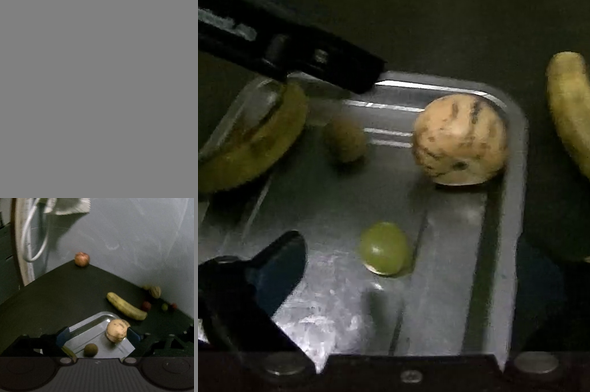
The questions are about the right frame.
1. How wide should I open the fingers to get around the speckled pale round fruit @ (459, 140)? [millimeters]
52 mm.
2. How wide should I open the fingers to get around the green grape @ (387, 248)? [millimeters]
26 mm.
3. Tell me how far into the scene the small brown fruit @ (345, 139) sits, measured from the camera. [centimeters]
26 cm.
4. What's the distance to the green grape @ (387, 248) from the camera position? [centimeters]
21 cm.
